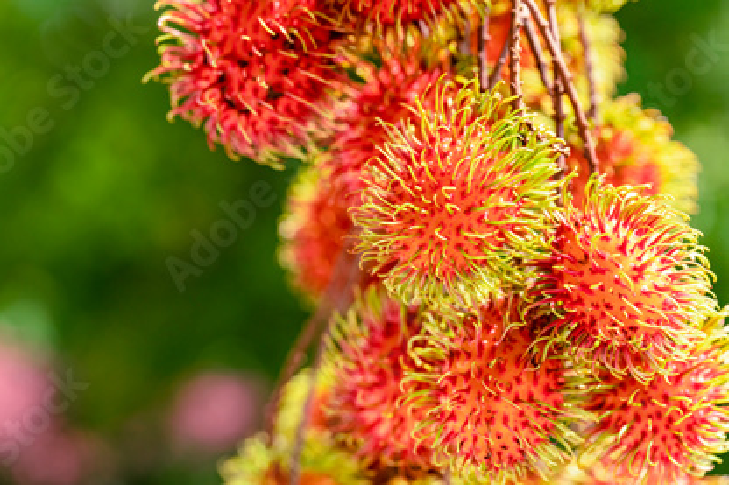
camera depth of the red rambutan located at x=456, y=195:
33 centimeters
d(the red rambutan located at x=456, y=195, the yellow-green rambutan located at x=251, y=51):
7 centimeters
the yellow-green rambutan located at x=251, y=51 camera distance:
35 centimeters
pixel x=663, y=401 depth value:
34 centimeters
